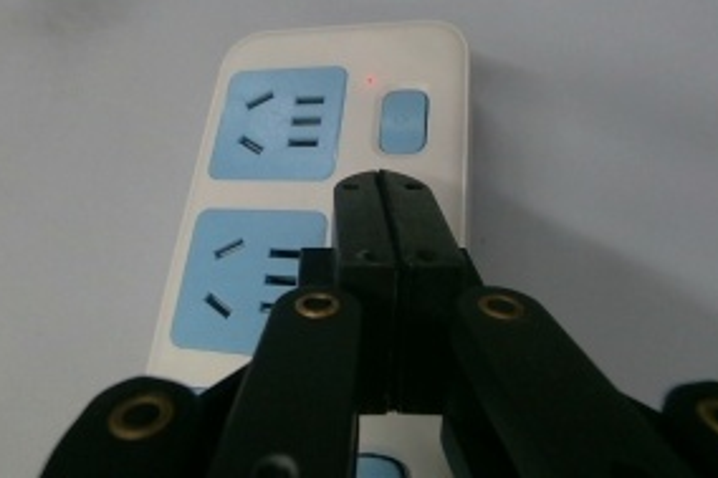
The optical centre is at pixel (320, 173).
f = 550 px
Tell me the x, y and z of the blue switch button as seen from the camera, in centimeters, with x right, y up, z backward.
(2.1, 1.3, -13.5)
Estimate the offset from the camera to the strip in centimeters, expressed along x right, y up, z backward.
(-1.1, 1.3, -14.4)
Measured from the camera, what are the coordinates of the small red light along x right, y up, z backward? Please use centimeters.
(1.4, 2.4, -14.2)
